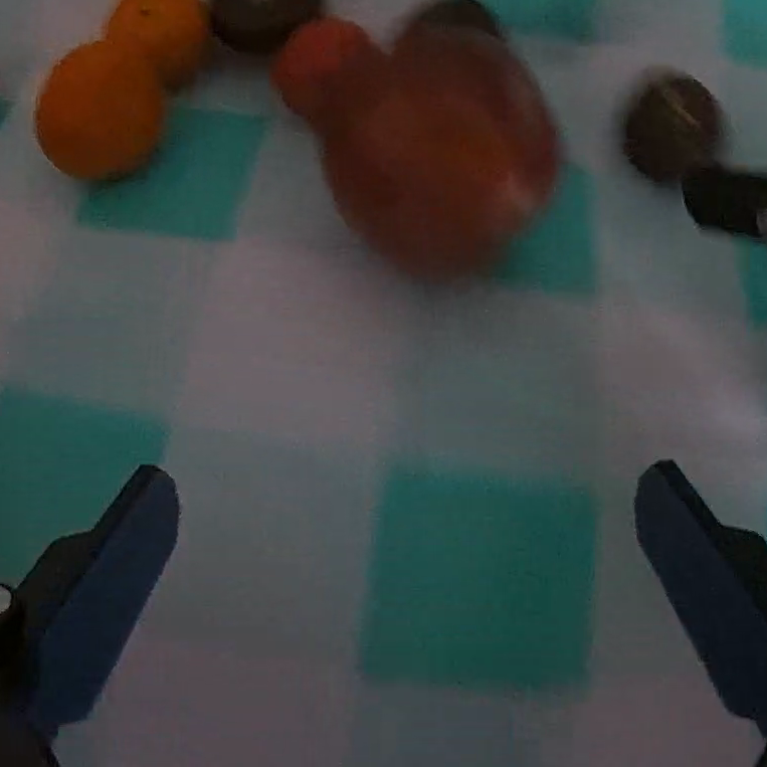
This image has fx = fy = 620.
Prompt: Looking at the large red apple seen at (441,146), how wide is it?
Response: 5.8 centimeters

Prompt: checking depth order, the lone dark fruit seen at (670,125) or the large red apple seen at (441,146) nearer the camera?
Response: The large red apple

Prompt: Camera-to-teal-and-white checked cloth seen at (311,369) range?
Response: 14.8 centimeters

